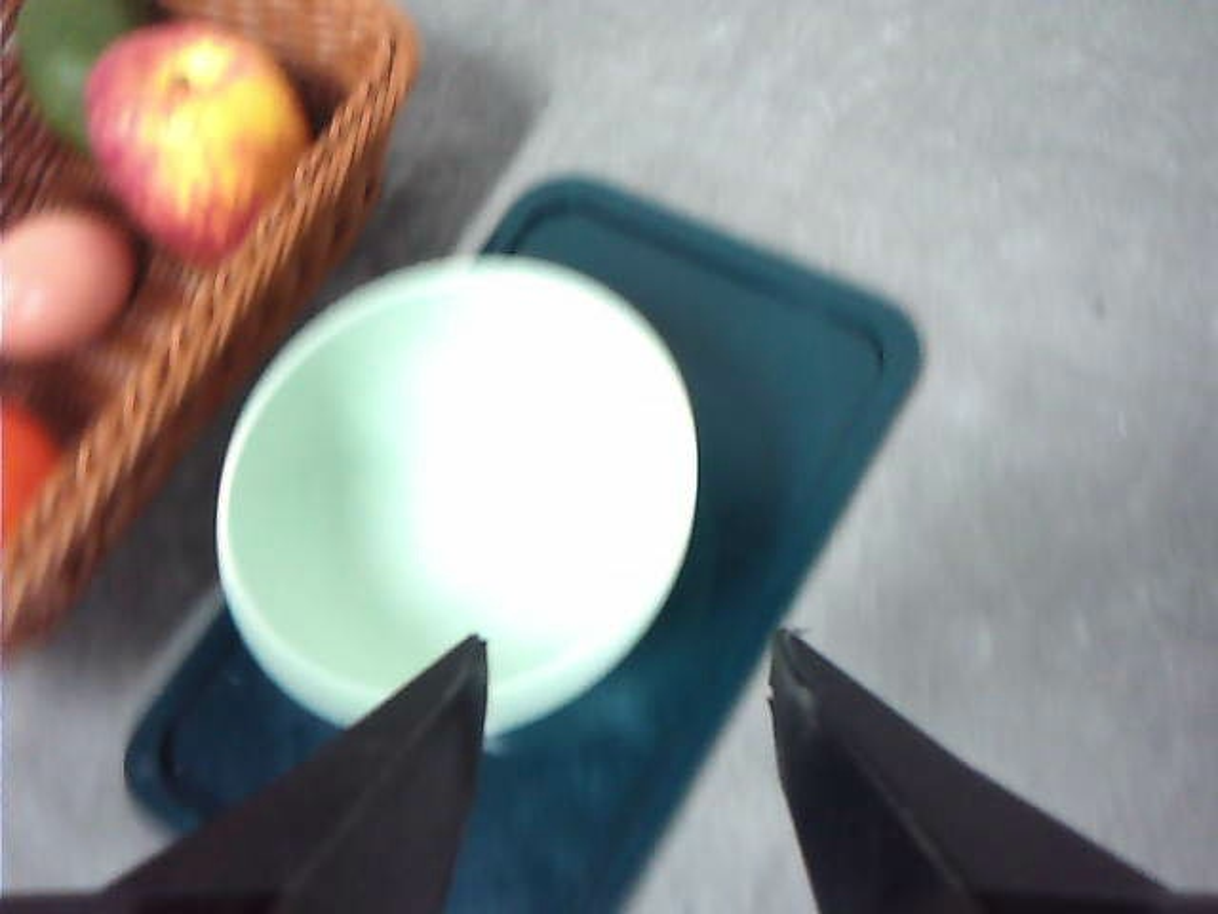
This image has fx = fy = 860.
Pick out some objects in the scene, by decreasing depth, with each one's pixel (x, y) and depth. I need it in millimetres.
1. green avocado: [59, 42], 315 mm
2. brown egg: [63, 275], 307 mm
3. dark teal tray: [794, 376], 294 mm
4. light green bowl: [503, 452], 283 mm
5. red tomato: [29, 452], 275 mm
6. brown wicker basket: [126, 406], 257 mm

